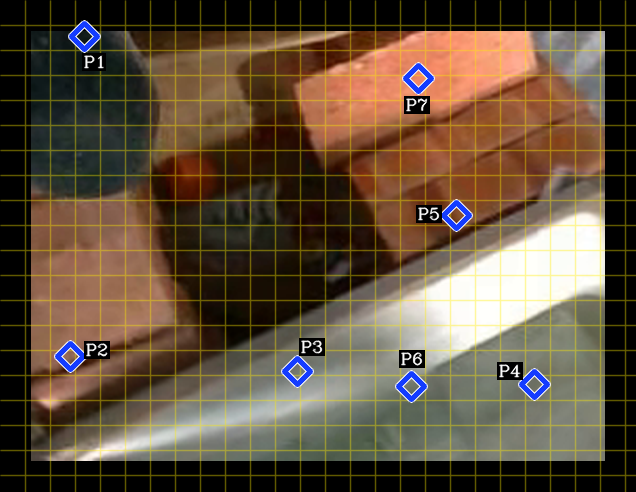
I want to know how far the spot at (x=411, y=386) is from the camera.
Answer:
approximately 66.6 centimeters
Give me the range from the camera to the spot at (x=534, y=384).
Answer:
approximately 63.4 centimeters
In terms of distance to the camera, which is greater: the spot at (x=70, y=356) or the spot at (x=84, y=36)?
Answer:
the spot at (x=70, y=356)
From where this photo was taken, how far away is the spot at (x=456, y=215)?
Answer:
approximately 67.3 centimeters
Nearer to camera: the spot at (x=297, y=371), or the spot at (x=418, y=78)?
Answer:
the spot at (x=297, y=371)
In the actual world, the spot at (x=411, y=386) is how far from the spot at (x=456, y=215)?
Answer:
approximately 13.8 centimeters
